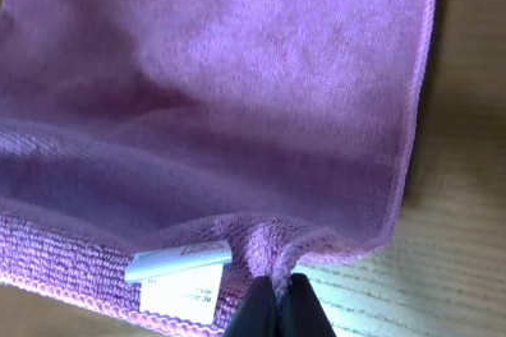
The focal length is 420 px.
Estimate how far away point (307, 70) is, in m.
0.190
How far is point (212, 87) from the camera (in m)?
0.207
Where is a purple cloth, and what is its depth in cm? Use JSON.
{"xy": [170, 107], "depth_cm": 21.6}
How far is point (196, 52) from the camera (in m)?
0.211
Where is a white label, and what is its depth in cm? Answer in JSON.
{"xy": [178, 294], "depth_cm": 10.8}
